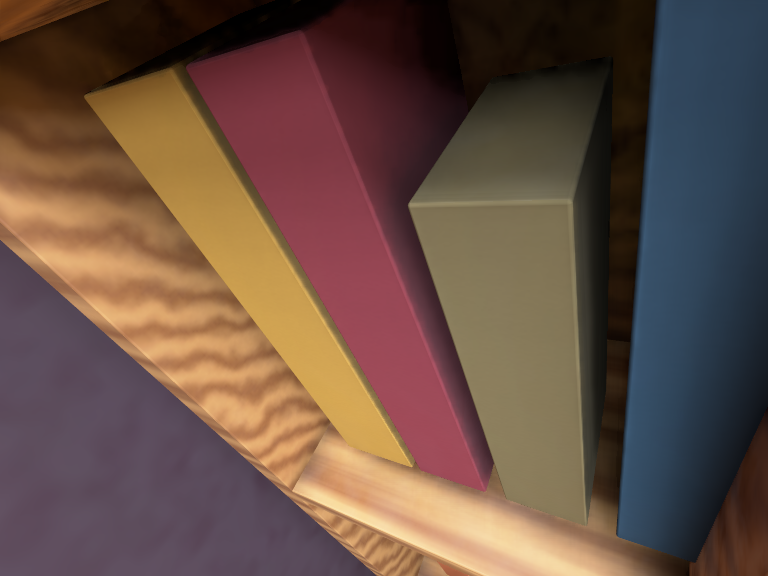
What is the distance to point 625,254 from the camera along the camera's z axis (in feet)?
1.388

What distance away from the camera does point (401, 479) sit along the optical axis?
471mm

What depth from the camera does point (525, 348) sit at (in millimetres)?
225

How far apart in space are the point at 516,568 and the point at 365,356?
0.249 meters

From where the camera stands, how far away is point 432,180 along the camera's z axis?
19.8 centimetres

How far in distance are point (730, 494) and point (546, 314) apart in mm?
154

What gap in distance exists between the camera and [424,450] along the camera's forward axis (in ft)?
1.292

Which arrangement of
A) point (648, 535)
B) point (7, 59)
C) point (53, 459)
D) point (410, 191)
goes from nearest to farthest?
point (410, 191) < point (7, 59) < point (648, 535) < point (53, 459)

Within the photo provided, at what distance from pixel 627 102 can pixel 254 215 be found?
0.294 m

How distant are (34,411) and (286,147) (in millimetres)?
525

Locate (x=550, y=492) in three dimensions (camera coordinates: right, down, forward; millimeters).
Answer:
(133, 163, 340)

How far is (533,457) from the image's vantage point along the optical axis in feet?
1.017

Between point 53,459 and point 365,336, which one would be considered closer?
point 365,336

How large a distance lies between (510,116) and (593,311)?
0.406 feet

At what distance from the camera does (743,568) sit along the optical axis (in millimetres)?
196

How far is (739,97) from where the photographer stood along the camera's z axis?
4.44 inches

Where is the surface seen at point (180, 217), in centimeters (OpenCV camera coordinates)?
(-13.5, -4.7, 28.3)

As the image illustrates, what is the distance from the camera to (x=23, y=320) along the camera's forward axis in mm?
489

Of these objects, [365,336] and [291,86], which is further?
[365,336]

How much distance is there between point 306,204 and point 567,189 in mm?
124

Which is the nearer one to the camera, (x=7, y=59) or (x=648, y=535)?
(x=7, y=59)

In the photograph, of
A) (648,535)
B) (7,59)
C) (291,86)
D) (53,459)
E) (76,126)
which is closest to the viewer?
(291,86)

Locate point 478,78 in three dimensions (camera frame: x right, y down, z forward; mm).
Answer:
(81, -179, 364)
